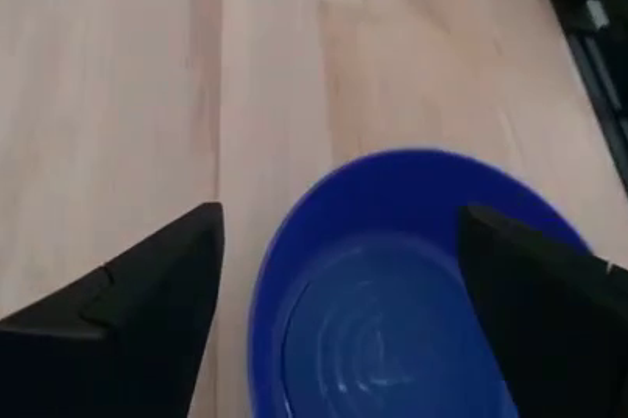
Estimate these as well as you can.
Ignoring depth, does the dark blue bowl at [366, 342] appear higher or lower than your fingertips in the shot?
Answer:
lower
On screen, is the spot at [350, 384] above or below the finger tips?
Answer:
below
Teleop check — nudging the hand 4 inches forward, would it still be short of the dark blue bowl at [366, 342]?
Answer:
no
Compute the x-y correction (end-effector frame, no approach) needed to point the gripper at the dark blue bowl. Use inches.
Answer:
right: 0.6 and down: 3.0
